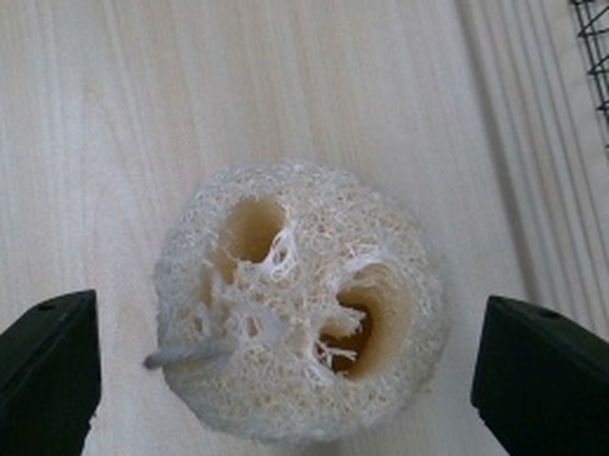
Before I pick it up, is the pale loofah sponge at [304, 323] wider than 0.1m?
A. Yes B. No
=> B. No
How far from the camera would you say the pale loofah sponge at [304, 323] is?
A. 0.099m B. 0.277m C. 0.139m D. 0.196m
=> A. 0.099m
